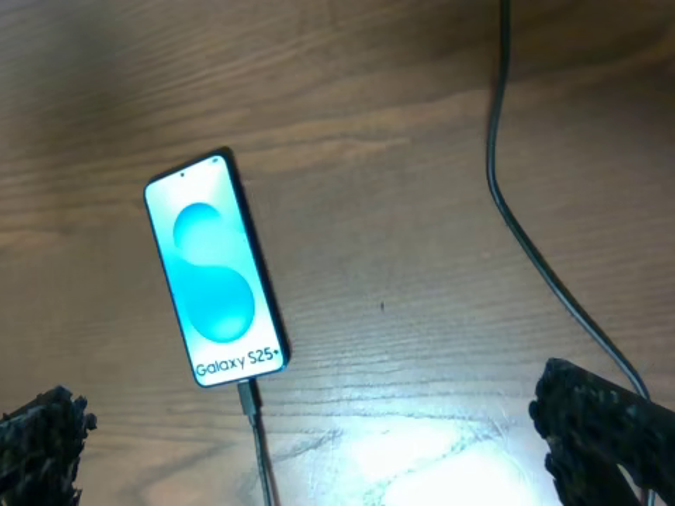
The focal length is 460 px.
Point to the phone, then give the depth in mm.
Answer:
(214, 267), 316 mm

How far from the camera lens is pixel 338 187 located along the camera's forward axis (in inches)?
11.98

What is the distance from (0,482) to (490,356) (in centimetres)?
26.4

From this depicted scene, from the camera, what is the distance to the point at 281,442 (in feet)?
1.04

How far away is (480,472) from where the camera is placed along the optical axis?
0.29 m

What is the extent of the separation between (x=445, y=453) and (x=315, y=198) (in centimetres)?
18.2

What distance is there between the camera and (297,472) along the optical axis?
0.32m

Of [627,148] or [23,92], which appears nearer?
[627,148]

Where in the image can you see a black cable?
[549,274]

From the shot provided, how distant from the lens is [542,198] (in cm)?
27.7

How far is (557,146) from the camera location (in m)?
0.28

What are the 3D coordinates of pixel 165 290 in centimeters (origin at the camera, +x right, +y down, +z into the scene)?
(-13.1, 2.8, 33.6)

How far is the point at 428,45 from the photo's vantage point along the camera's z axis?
0.29 meters

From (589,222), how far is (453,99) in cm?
10.6

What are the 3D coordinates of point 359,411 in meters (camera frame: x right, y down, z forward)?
(0.014, 0.105, 0.305)

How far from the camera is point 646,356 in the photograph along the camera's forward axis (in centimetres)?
26.8

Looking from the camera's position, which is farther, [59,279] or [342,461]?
[59,279]

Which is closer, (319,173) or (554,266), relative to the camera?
(554,266)
